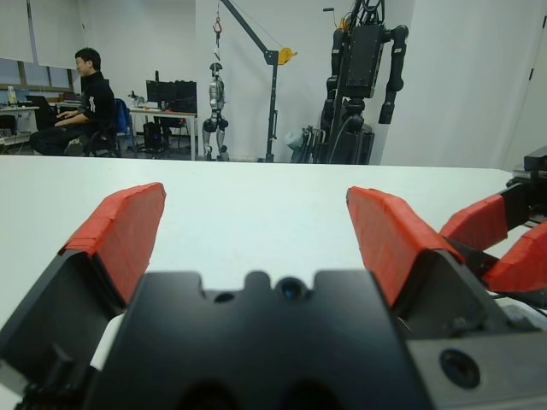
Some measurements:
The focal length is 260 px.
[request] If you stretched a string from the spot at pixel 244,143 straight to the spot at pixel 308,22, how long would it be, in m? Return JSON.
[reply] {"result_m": 1.230}
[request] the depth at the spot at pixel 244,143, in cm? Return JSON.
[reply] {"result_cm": 272.1}
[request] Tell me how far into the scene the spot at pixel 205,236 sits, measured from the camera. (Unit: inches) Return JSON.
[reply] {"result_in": 11.7}
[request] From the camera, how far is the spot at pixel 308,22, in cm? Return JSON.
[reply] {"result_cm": 231.4}
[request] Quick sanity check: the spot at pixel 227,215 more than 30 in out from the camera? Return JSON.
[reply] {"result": false}
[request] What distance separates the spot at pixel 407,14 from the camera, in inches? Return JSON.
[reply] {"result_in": 76.5}
